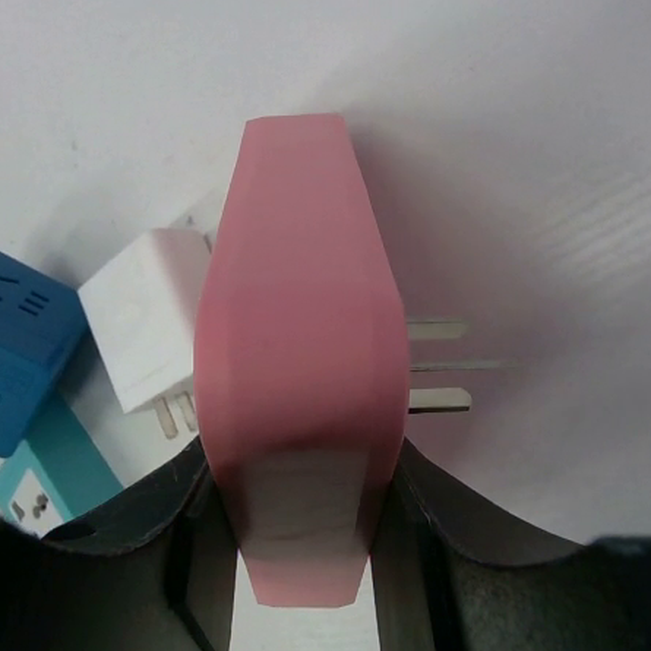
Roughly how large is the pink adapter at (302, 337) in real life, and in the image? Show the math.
Actual span ≈ 13.1 cm
Edges: (302, 116), (302, 604)
Span in pixels = 604 - 116 = 488 px
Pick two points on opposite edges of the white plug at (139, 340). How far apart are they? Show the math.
Actual span ≈ 6.8 cm
Edges: (134, 410), (147, 232)
Span in pixels = sqrt((147 - 134)^2 + (410 - 232)^2) = 178 px
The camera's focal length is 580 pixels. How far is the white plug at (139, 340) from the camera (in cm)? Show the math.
Depth = focal length * actual span / span in pixels = 580 * 6.8 / 178 = 22.2 cm
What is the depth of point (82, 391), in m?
0.288
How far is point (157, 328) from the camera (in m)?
0.210
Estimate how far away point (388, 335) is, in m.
0.081
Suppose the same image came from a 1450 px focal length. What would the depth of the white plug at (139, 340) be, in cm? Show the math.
Depth = focal length * actual span / span in pixels = 1450 * 6.8 / 178 = 55.4 cm
